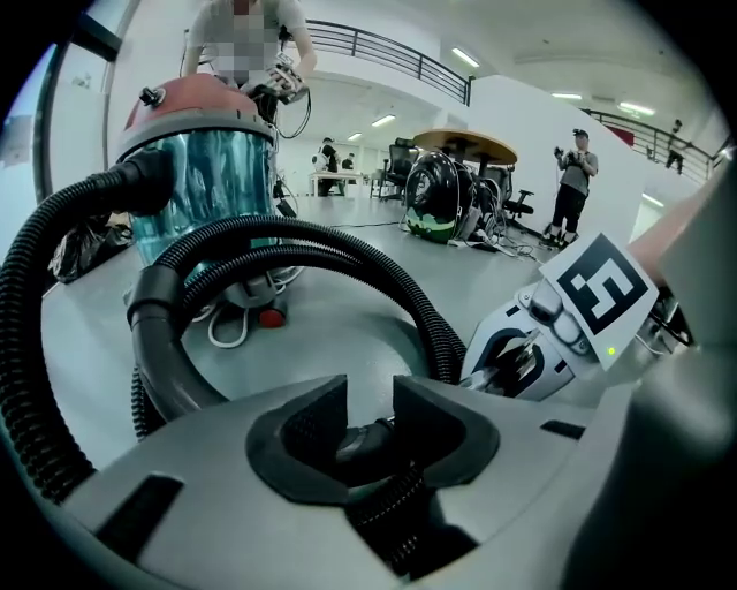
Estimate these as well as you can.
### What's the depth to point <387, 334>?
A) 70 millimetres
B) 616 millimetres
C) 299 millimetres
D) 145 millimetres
C) 299 millimetres

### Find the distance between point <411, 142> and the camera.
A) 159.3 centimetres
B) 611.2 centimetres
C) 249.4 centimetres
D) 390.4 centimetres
C) 249.4 centimetres

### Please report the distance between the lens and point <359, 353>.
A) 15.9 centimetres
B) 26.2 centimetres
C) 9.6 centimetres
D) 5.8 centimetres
B) 26.2 centimetres

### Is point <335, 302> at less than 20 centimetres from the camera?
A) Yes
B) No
B) No

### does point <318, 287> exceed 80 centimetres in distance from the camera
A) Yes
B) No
B) No

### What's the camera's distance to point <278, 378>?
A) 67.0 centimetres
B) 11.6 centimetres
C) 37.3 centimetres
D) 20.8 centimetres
D) 20.8 centimetres

